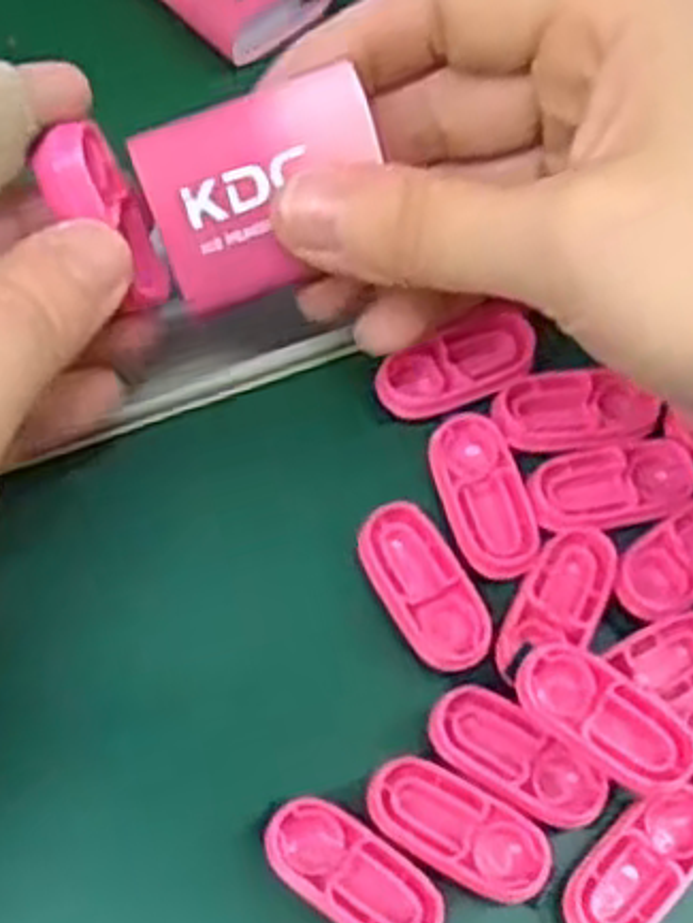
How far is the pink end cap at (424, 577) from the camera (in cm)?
25.3
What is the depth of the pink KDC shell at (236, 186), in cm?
23.5
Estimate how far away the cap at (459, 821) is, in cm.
23.4
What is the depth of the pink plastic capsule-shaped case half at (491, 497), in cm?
25.8
